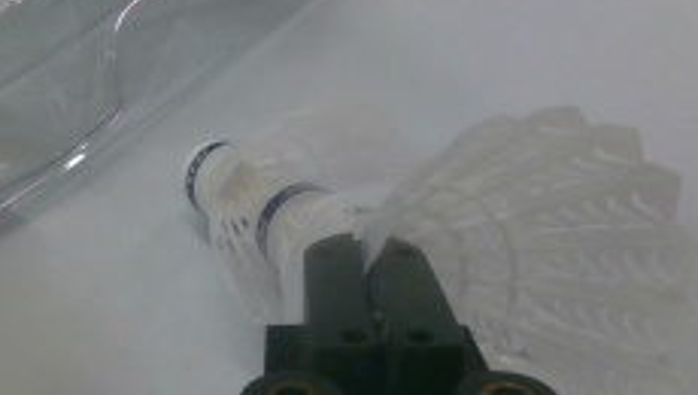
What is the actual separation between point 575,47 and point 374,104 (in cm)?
7.1

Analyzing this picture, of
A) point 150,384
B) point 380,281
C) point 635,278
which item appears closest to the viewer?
point 380,281

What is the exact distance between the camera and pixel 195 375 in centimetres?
17.6

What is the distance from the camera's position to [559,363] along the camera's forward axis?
5.34 inches

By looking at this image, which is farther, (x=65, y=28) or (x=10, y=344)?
(x=65, y=28)

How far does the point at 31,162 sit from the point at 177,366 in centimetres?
14.1

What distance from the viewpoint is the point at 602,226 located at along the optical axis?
140mm

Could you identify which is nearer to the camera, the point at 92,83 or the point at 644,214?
the point at 644,214

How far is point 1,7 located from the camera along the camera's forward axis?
406mm

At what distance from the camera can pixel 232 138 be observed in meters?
0.250

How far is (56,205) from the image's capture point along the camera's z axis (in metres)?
0.248

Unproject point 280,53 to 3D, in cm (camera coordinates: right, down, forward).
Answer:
(-2.9, -6.1, 28.3)

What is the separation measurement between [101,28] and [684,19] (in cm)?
26.8

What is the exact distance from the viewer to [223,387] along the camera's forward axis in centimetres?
17.2

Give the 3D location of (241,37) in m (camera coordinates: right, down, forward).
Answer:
(-0.049, -0.071, 0.299)

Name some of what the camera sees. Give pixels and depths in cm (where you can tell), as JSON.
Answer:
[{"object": "clear plastic bag", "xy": [34, 22]}, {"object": "white feather shuttlecock", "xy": [550, 217], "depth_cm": 14.3}]

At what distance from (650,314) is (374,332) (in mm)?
74

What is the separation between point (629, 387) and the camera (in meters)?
0.129
